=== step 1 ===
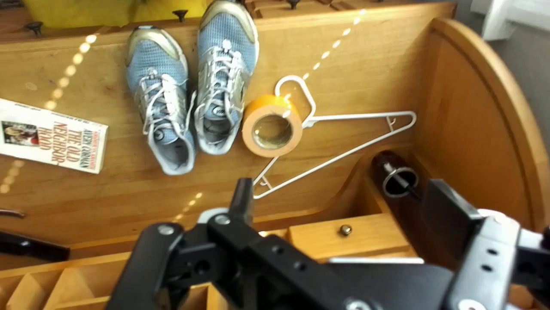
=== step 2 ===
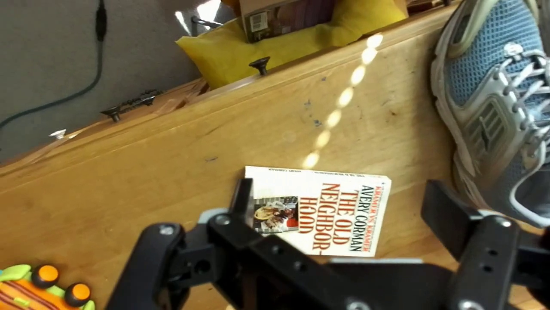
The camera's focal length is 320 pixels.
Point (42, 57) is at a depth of 999 mm.
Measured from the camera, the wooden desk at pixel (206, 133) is 356 mm away.
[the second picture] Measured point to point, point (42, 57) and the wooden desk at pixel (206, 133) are 966 mm apart.
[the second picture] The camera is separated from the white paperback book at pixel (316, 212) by 385 mm.
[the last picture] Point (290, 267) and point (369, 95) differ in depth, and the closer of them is point (290, 267).
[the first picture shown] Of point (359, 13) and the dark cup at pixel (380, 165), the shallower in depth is point (359, 13).
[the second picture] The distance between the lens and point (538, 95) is 296 mm.
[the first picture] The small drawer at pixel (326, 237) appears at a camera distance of 587 mm.
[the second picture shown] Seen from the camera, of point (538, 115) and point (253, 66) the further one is point (253, 66).
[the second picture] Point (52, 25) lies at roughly 971 mm from the camera.
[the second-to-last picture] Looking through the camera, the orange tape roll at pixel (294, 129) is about 626 mm away.
